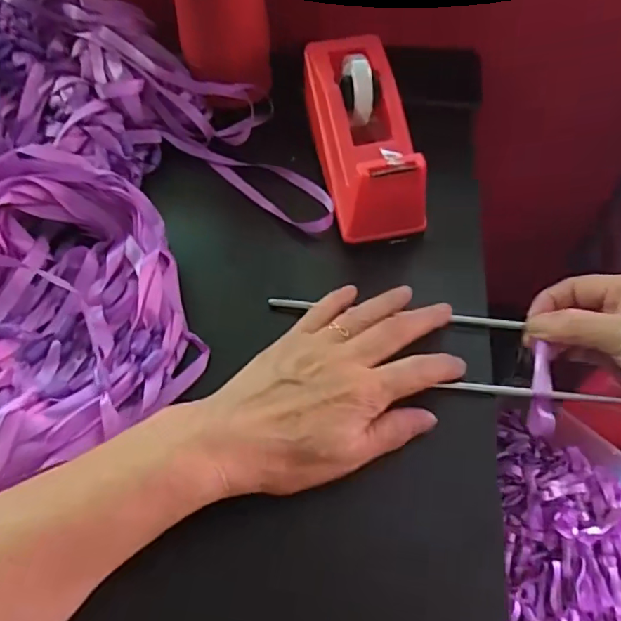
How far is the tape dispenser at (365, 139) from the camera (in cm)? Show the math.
Endpoints: (338, 39), (393, 239)
Real span: about 14.8 cm
Span in pixels = sqrt((393 - 338)^2 + (239 - 39)^2) = 207 px
Focal length: about 540 px
Depth = focal length * real span / span in pixels = 540 * 14.8 / 207 = 38.6 cm
